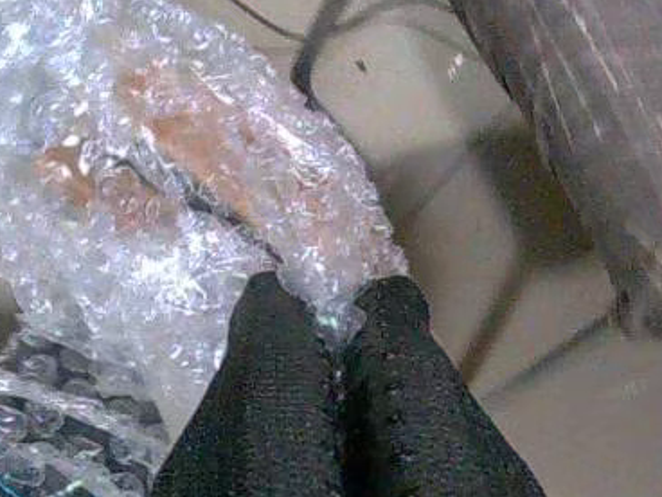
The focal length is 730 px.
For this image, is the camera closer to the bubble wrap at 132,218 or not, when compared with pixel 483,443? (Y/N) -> N
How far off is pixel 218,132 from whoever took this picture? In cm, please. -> It's 11.6 cm away.
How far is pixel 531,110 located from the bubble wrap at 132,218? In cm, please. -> Straight line: 39.7 cm.
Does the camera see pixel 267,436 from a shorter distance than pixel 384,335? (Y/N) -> Y
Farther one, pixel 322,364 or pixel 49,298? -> Pixel 49,298 is farther.
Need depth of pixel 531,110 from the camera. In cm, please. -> Pixel 531,110 sits about 46.9 cm away.
